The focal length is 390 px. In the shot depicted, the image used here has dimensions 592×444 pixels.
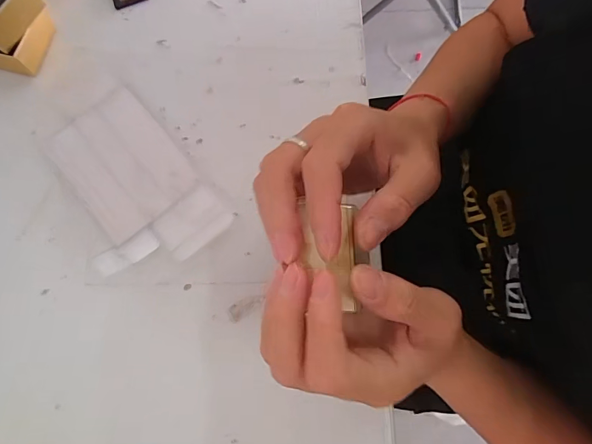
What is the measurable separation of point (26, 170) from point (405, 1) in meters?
1.23

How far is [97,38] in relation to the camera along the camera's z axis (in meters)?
0.34

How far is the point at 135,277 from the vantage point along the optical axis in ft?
1.00

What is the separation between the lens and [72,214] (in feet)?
1.02

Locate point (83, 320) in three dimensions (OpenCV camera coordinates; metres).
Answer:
(-0.167, 0.077, 0.302)

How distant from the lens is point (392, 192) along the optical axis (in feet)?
0.65

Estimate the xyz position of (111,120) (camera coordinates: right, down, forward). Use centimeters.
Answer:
(-15.9, -8.7, 32.3)

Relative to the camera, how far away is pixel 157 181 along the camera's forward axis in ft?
1.05

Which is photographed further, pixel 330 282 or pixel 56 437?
pixel 56 437

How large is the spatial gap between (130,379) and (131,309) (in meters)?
0.05

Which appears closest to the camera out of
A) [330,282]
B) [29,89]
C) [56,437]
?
[330,282]

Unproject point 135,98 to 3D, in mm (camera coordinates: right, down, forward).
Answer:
(-140, -108, 328)

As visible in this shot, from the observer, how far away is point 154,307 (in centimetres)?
30.4

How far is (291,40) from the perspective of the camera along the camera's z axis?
34.9 cm

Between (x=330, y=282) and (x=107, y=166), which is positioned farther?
(x=107, y=166)

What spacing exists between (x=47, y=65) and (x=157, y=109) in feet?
0.38

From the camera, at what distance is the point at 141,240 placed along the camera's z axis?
30.6 cm

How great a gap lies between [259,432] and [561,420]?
0.20m

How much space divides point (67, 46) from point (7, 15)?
0.06 meters

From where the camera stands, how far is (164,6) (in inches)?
13.75

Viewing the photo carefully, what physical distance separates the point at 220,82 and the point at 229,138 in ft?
0.18

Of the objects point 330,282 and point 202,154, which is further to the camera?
point 202,154

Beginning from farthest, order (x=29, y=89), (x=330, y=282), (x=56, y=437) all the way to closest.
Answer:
1. (x=29, y=89)
2. (x=56, y=437)
3. (x=330, y=282)
